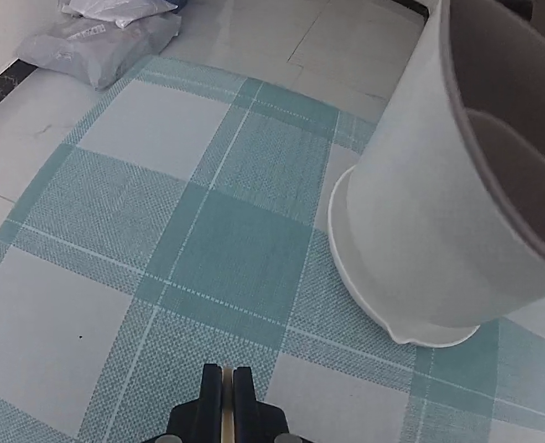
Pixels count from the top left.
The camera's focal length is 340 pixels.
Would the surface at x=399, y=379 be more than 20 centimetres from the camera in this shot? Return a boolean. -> false
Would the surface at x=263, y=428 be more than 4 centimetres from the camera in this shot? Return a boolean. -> true
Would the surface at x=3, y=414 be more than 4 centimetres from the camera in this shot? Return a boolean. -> true
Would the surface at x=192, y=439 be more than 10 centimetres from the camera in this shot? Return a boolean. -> false
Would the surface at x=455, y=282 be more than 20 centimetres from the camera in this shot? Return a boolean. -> false
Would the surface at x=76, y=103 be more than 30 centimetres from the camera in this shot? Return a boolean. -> true
